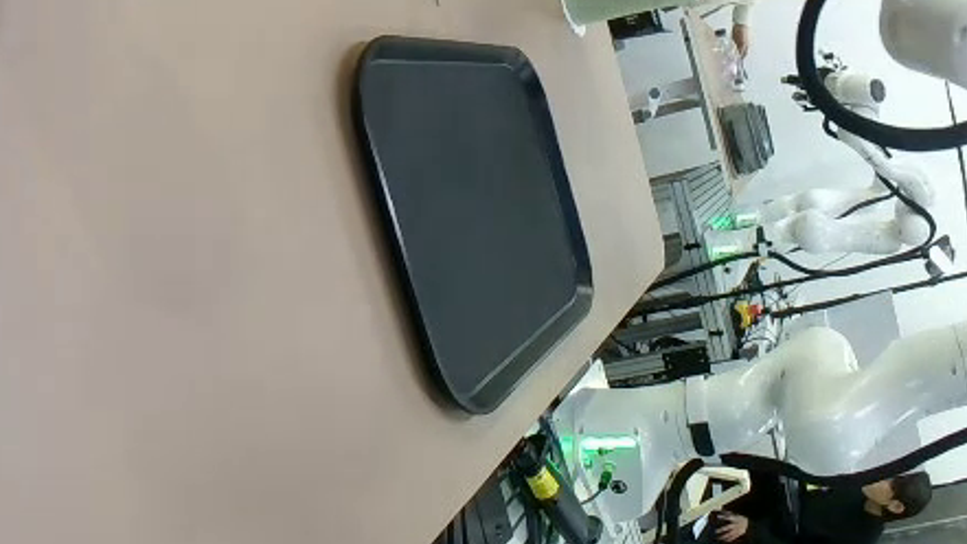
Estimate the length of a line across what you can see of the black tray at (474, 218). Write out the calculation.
Physical size ≈ 26.8 cm
Opposite edges: (429, 40), (525, 377)
Size in the image = √((525 − 429)² + (377 − 40)²) = 350 px
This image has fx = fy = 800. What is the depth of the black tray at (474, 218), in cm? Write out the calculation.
Distance from the camera = focal length × physical size ÷ size in the image = 800 × 26.8 ÷ 350 = 61.3 cm
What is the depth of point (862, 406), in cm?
92.4
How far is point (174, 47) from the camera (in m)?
0.315
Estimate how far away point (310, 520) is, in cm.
35.5
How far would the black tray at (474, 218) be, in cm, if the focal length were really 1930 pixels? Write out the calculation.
Distance from the camera = focal length × physical size ÷ size in the image = 1930 × 26.8 ÷ 350 = 147.8 cm
